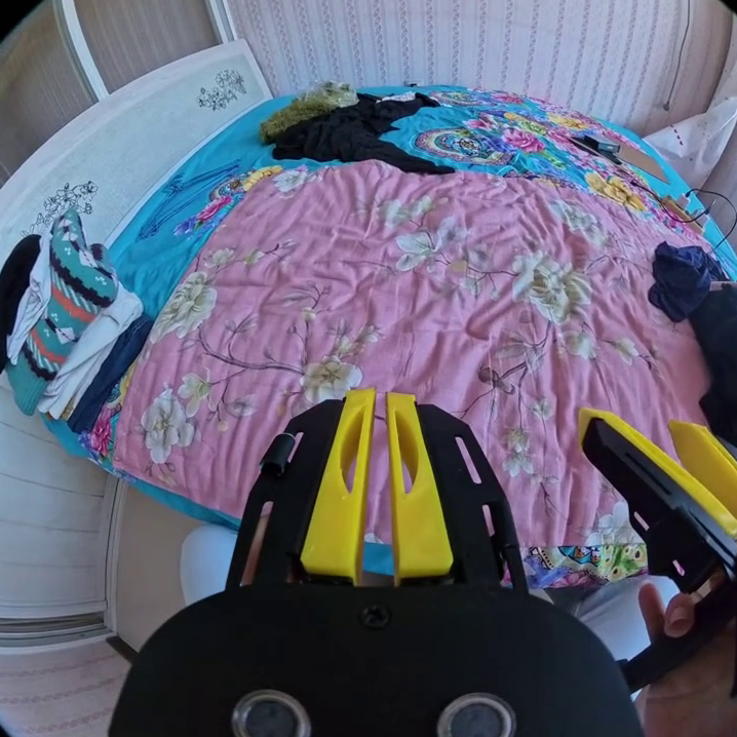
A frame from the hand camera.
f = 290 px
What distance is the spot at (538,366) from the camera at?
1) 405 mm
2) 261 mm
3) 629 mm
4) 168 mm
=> 1)
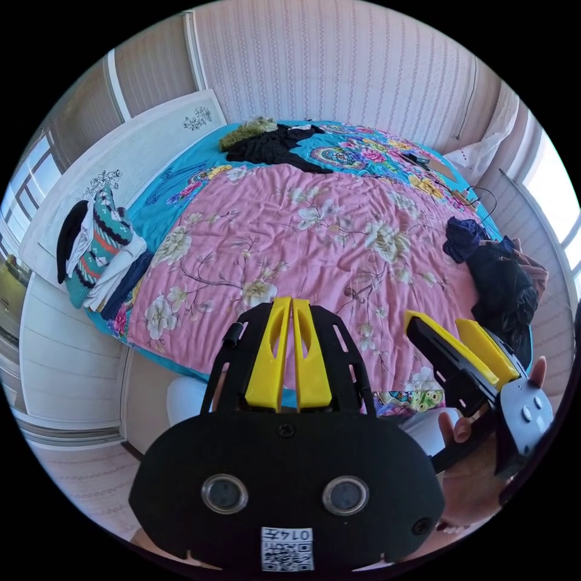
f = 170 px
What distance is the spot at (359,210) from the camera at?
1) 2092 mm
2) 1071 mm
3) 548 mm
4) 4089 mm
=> 3)
